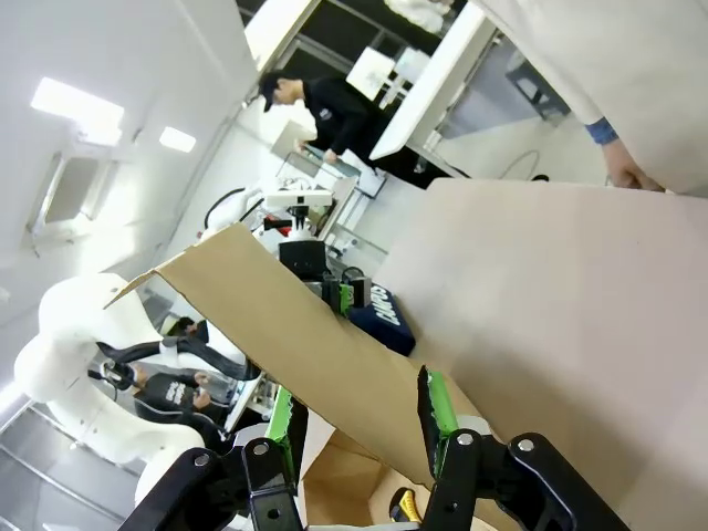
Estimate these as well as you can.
(1) quick q: the surface at (366, 196) under 10 m from the cam? (yes/no)
Solution: Yes.
(2) Roughly how far is the surface at (212, 64) from the surface at (105, 142) in the actual scene? Answer in m.
Solution: About 1.68 m.
(3) What is the Euclidean distance between the surface at (201, 106) and the surface at (652, 508)? Answer in m.
Solution: About 4.83 m.
(4) depth from camera for the surface at (105, 142)
Answer in m.
Solution: About 2.53 m.
(5) How much farther than the surface at (652, 508) is the surface at (212, 64) from the camera? Answer in m.
Solution: About 3.48 m.
(6) Camera-to-surface at (201, 106) range? Answer in m.
Solution: About 4.09 m.
